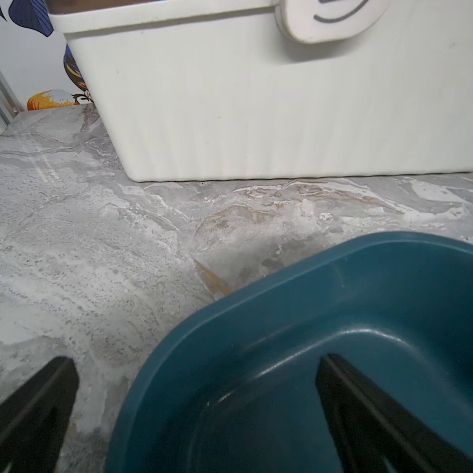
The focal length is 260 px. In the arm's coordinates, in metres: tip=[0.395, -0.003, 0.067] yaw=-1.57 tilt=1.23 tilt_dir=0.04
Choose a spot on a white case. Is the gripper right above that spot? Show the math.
White case: pixel (222, 101)
Where the gripper would land: (207, 405)
Gap right in the image: about 0.019 m
Gap up in the image: about 0.152 m
Image right, in the arm's axes = (cos(yaw), sin(yaw)) = (cos(-1.57), sin(-1.57)) = (0.001, -1.000)
Image up, in the arm's axes = (-sin(yaw), cos(yaw)) = (1.000, 0.001)
Move = gap right * image right + gap up * image up = 0.019 * (0.001, -1.000) + 0.152 * (1.000, 0.001) = (0.152, -0.019) m
Goal = tip + move = (0.395, -0.003) + (0.152, -0.019) = (0.547, -0.022) m
Length of the move = sqrt(0.152^2 + (-0.019)^2) = 0.153 m
Lined up (within 0.02 m)? 0.153 >= 0.02, so no
